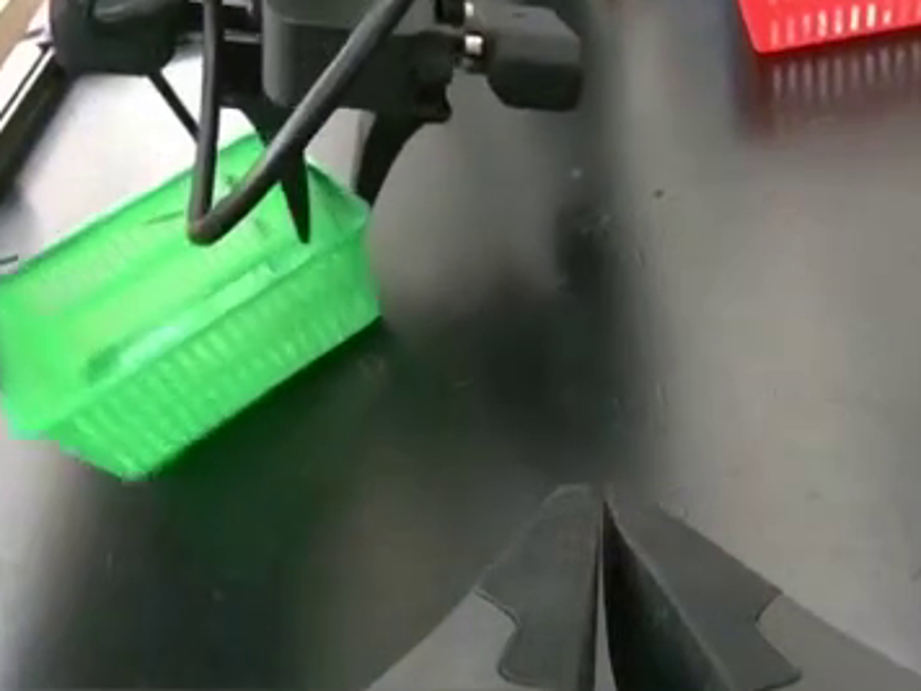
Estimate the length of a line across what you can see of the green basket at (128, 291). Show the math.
True size ≈ 16.6 cm
Opposite edges: (7, 413), (363, 206)
Size in pixels = √((363 − 7)² + (413 − 206)²) = 412 px
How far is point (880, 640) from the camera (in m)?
0.26
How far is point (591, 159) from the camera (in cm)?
44.6
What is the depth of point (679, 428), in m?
0.33
